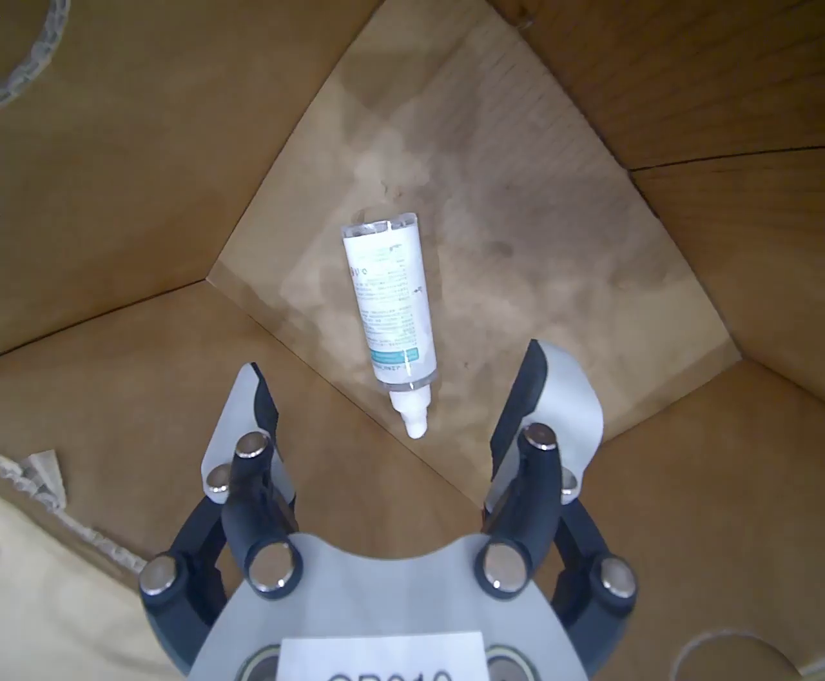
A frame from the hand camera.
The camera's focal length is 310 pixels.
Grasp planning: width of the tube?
The tube: about 1.5 inches.
